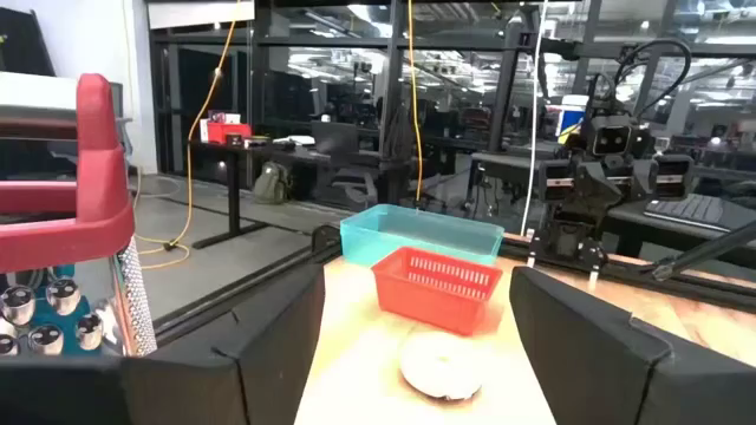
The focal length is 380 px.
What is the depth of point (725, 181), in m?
2.716
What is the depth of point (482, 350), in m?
0.448
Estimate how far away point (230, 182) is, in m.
2.967
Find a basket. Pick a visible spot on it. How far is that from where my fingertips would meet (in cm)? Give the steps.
Where the fingertips would meet: at (417, 283), depth ≈ 11.0 cm
Basket: at (450, 296), depth ≈ 46.6 cm
Ahead = object depth - fingertip depth = 46.6 - 11.0 = 35.6 cm
Right of the fingertips ≈ 7.4 cm
Down from the fingertips ≈ 7.9 cm
Distance = sqrt(ahead^2 + right^2 + down^2) = sqrt(35.6^2 + 7.4^2 + 7.9^2) = 37.2 cm
